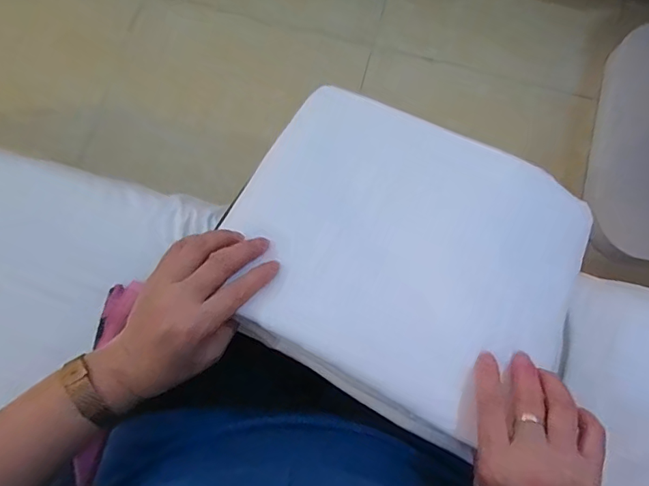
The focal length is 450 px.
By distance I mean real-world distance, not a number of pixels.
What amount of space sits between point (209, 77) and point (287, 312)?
1.023 m

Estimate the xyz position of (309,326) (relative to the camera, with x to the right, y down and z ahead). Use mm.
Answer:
(-12, 69, 374)

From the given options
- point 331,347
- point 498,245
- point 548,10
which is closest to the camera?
point 331,347

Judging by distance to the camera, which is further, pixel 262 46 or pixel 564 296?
pixel 262 46

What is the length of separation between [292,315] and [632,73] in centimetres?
113.0

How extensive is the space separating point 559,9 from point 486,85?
0.917 ft

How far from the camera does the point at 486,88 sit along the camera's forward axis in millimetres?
1174

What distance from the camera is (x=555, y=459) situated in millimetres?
288

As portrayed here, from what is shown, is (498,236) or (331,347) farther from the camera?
(498,236)

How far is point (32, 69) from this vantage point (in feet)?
4.214

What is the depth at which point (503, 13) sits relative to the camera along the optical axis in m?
1.189

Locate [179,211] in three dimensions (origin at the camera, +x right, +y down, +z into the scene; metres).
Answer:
(-0.174, -0.037, 0.555)

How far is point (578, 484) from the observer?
0.930 ft

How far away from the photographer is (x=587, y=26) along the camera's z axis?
3.762 feet

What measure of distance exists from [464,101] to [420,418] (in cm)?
101.2

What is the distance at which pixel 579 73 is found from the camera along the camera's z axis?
112.3 centimetres

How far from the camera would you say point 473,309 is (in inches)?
15.79

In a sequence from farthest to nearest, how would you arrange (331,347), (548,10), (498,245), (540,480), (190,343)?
(548,10), (498,245), (331,347), (190,343), (540,480)

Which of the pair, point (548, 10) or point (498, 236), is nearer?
point (498, 236)

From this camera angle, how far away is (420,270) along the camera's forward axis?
417 millimetres

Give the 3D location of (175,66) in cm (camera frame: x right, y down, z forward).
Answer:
(-38.9, -46.2, 121.0)

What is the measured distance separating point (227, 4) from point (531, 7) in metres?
0.802

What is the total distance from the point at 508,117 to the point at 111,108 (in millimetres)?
1009
